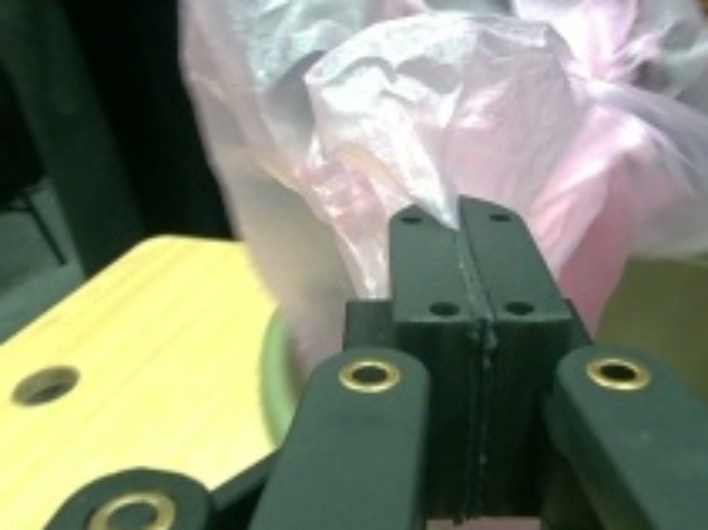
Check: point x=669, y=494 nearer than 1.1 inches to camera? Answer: No.
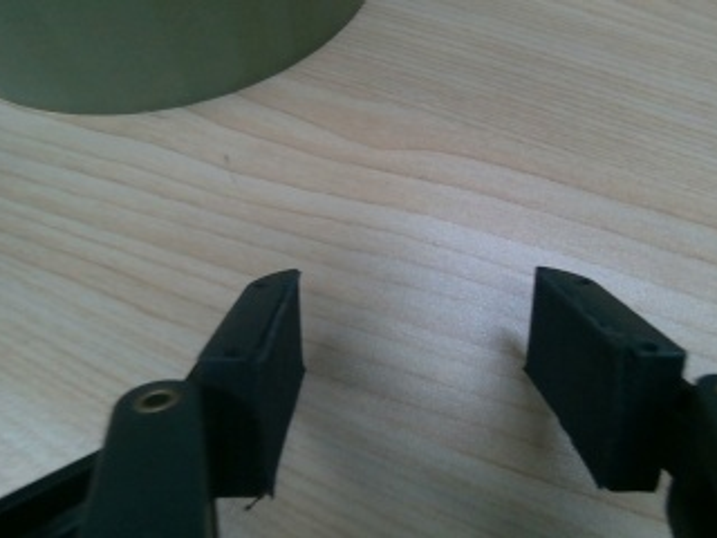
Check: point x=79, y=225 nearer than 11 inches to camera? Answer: Yes.
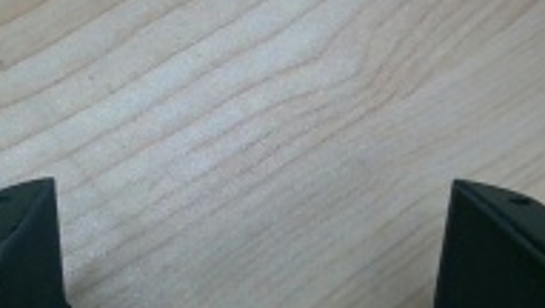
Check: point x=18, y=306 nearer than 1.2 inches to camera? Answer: No.
